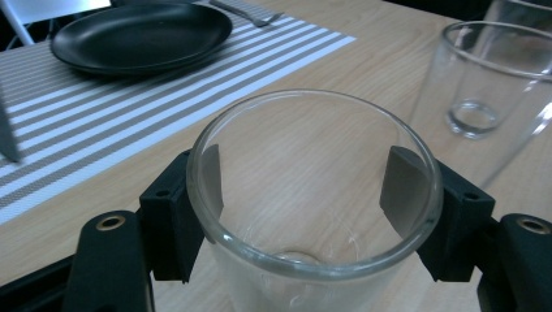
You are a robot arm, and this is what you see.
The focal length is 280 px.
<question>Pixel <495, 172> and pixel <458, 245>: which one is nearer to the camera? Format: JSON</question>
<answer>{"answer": "pixel <458, 245>"}</answer>
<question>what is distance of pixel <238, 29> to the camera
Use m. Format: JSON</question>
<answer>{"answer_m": 0.419}</answer>
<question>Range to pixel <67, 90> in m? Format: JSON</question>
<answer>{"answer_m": 0.298}</answer>
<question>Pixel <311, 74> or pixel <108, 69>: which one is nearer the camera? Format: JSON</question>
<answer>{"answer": "pixel <108, 69>"}</answer>
